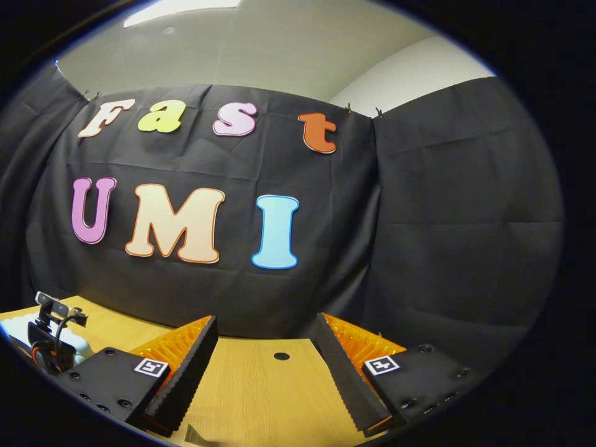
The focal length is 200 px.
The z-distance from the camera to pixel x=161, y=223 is 59.2 cm.
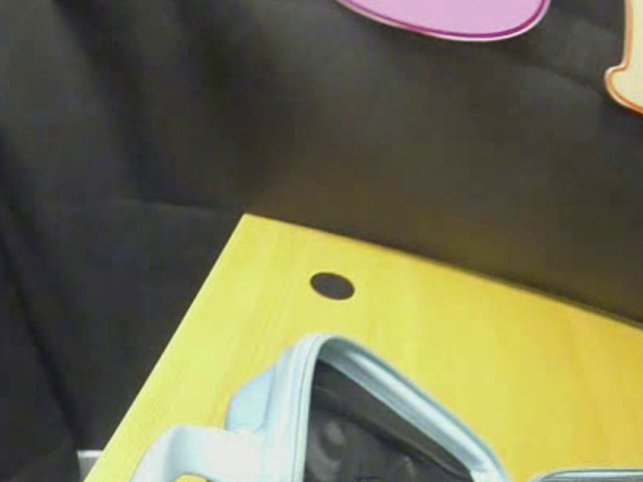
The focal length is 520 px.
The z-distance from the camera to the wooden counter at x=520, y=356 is 56.4 cm.
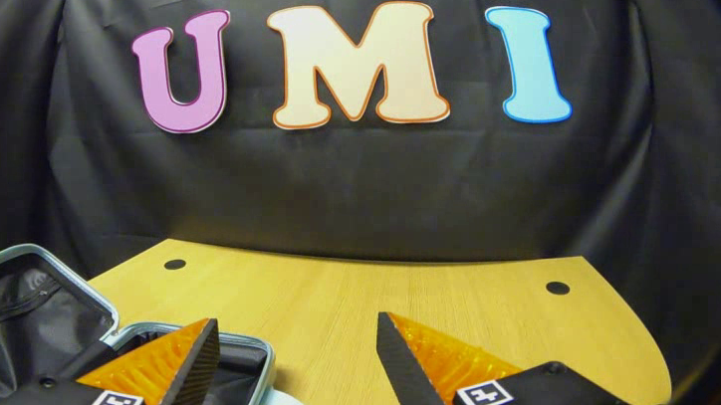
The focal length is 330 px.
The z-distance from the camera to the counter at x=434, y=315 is 51.1 cm.
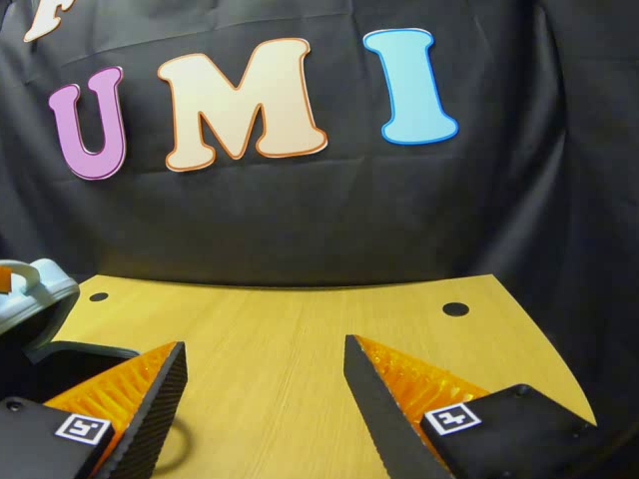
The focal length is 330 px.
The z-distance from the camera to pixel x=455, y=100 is 62.6 cm.
